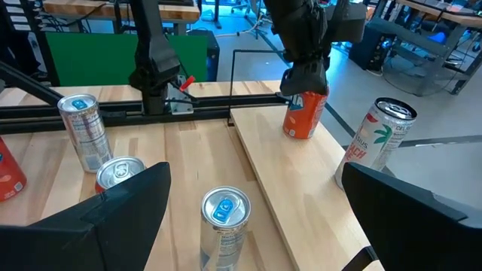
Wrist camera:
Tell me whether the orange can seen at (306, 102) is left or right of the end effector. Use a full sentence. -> The orange can seen at (306, 102) lies to the gripper's right.
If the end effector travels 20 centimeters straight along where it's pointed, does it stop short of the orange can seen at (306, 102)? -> yes
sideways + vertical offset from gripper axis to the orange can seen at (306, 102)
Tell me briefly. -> It's 11.3 centimeters right and 5.0 centimeters down.
